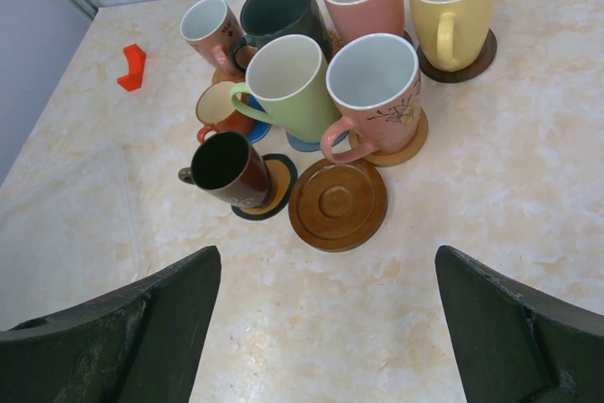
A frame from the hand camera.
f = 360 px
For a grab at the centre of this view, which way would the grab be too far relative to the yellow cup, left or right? Left
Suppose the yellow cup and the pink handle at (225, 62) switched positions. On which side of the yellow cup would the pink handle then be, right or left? Right
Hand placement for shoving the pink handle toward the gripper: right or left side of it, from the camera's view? Left
